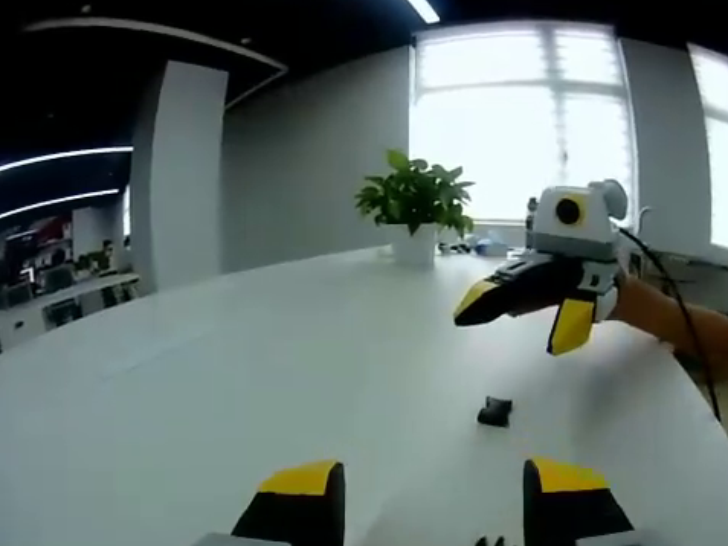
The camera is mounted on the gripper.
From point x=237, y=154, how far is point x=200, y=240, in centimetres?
That's roughly 145.0 centimetres.
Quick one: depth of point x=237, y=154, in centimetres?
Its depth is about 353.1 centimetres.
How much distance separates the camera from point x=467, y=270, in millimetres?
848 millimetres.
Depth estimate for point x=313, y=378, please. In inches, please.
It's roughly 11.0 inches from the lens.
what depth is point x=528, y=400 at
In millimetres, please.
Somewhere near 210 millimetres.
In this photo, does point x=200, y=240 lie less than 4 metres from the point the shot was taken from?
Yep.
